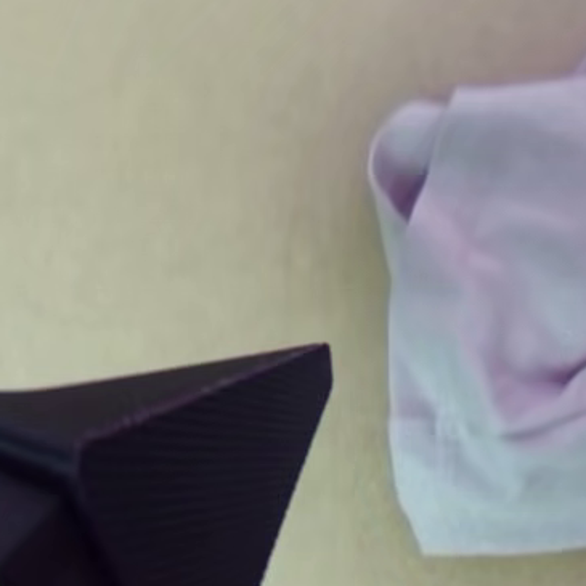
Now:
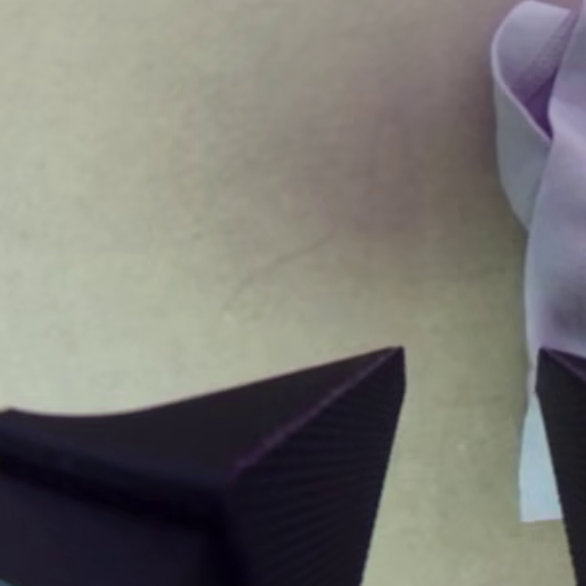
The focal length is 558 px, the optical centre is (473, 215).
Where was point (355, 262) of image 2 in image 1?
[276, 327]
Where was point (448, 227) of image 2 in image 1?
[352, 298]
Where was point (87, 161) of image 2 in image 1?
[77, 246]
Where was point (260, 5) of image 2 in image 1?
[202, 122]
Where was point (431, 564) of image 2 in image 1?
out of view
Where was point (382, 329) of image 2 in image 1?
hidden
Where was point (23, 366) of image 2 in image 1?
hidden
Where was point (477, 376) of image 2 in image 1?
[382, 426]
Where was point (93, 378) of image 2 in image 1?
hidden
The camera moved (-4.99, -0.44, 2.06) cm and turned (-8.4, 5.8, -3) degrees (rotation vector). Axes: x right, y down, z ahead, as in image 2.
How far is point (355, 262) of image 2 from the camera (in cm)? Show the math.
Match in image 1: (276, 327)
Lens distortion: too large to triangulate
Estimated depth: about 14.1 cm
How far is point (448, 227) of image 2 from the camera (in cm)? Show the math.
Match in image 1: (352, 298)
Lens distortion: small
With the camera's turn undone = (352, 298) rotated by (8.4, -5.8, 3) degrees = (291, 209)
Disparity in x = 291 - 448 = -157 px
Pixels from centre = 291 - 473 = -182 px
Depth = (focal length * move right - pixels from centre * move ahead) / disparity = (558 * (-4.99) - (-182) * 2.06) / (-157) = (-2784.42 - (-374.92)) / (-157) = -2409.5 / (-157) = 15.3 cm
